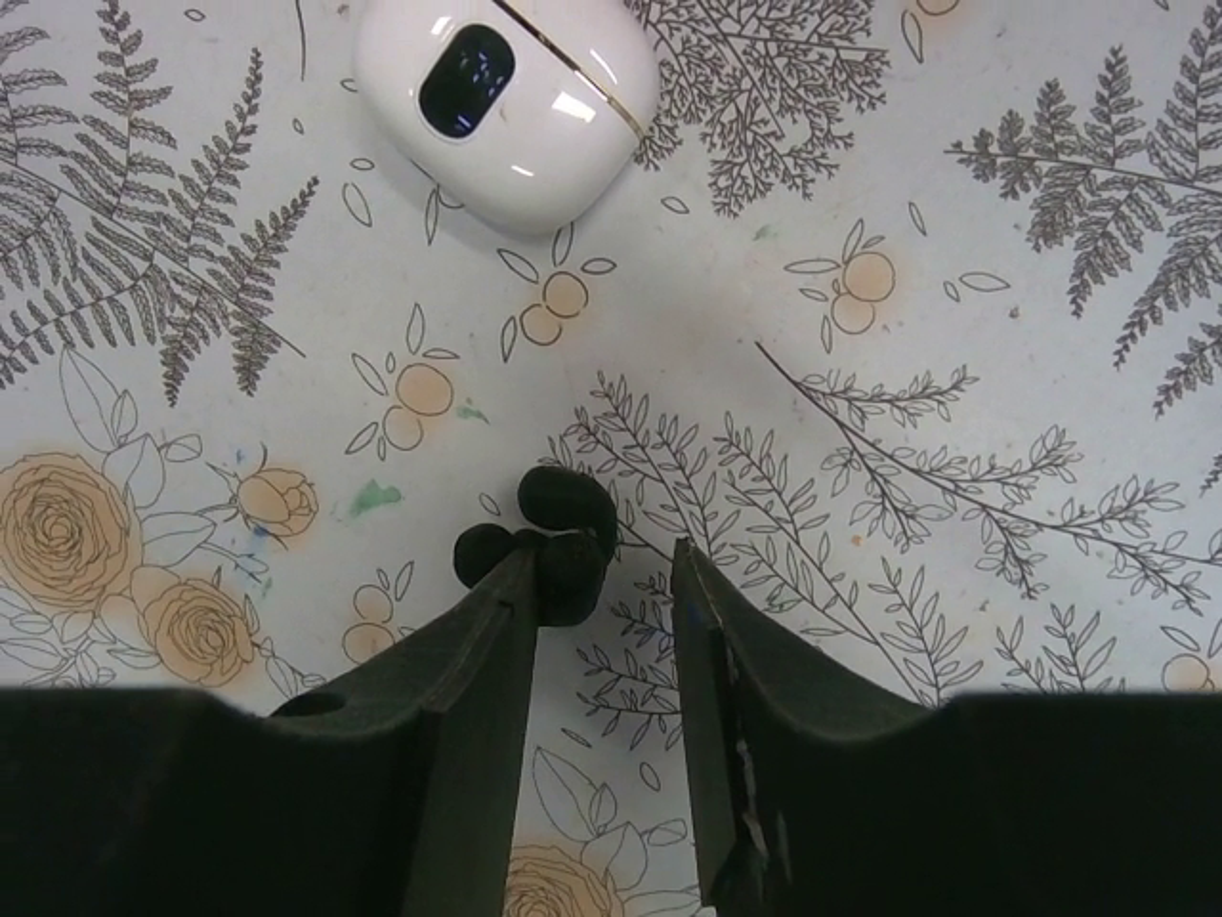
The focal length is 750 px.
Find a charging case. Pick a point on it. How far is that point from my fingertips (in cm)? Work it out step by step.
Where the fingertips would meet: pixel (604, 563), depth ≈ 14.9 cm
Charging case: pixel (520, 100), depth ≈ 12.8 cm
Forward = object depth − fingertip depth = 12.8 − 14.9 = -2.1 cm
Right of the fingertips ≈ -1.4 cm
Down from the fingertips ≈ -8.2 cm
Distance = √(forward² + right² + down²) = √((-2.1)² + (-1.4)² + (-8.2)²) = 8.6 cm
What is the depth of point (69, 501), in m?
0.177
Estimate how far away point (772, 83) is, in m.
0.144
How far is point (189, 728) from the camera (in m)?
0.034
